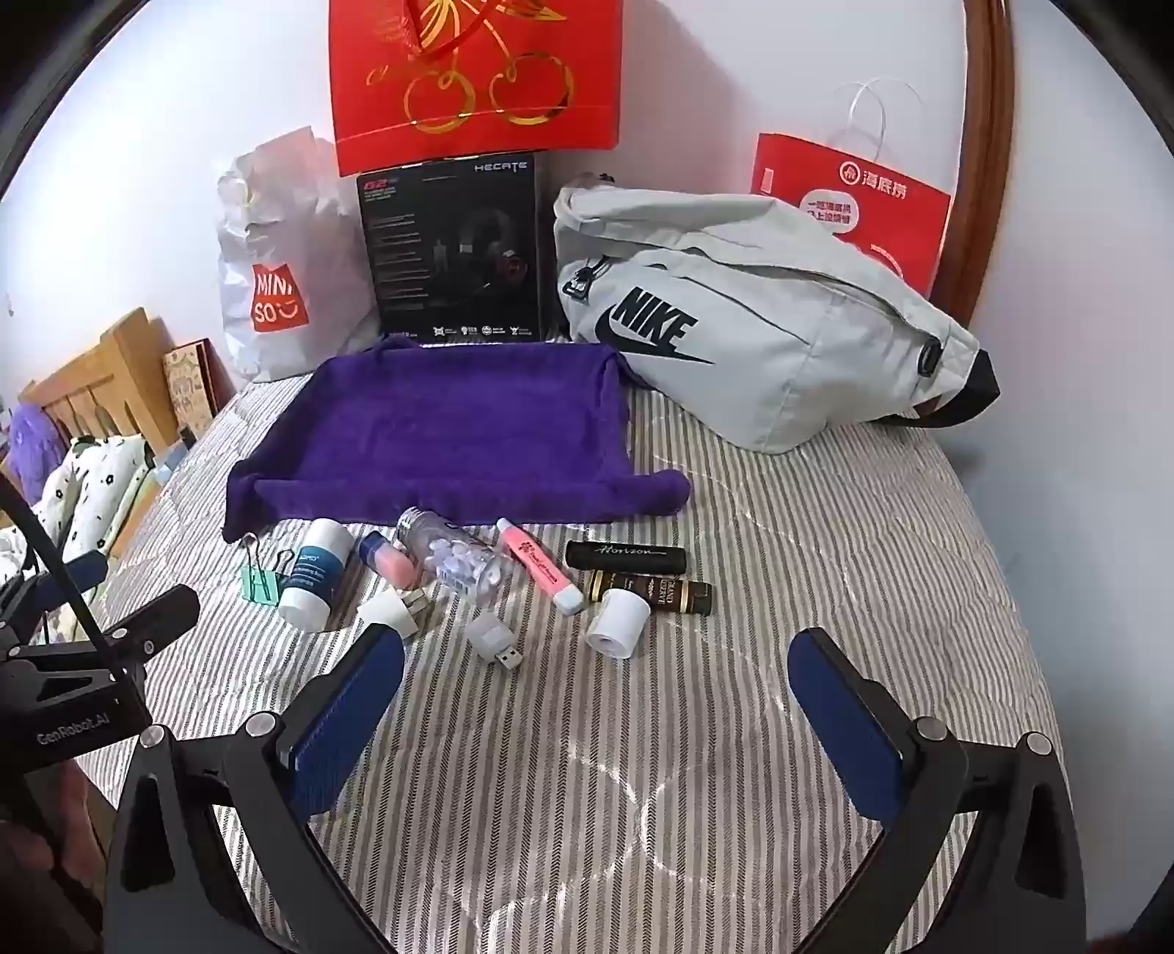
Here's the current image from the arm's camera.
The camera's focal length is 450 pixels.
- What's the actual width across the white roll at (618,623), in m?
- ~0.03 m.
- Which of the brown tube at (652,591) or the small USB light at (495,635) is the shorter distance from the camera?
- The small USB light.
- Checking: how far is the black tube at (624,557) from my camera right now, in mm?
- ~295 mm.
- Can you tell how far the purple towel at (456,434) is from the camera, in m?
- ~0.39 m.
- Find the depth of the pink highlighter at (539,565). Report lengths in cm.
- ~29 cm.
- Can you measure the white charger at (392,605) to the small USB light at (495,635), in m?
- ~0.07 m.
